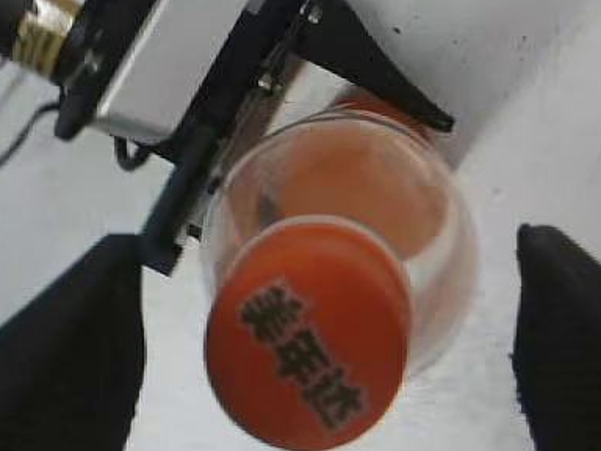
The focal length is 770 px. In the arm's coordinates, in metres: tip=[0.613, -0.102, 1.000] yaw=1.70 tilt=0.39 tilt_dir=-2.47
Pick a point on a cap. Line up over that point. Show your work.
Cap: at (305, 334)
Spot straight below the gripper: (331, 293)
Gap right in the image ≈ -0.001 m
Gap up in the image ≈ -0.001 m
Image right, in the arm's axes = (cos(yaw), sin(yaw)) = (cos(1.70), sin(1.70)) = (-0.129, 0.992)
Image up, in the arm's axes = (-sin(yaw), cos(yaw)) = (-0.992, -0.129)
Move = gap right * image right + gap up * image up = -0.001 * (-0.129, 0.992) + (-0.001) * (-0.992, -0.129) = (0.001, -0.001) m
Goal = tip + move = (0.613, -0.102) + (0.001, -0.001) = (0.614, -0.103) m
Length of the move = sqrt(0.001^2 + (-0.001)^2) = 0.001 m
Lined up to begin with (within 0.02 m)? 0.001 < 0.02, so yes
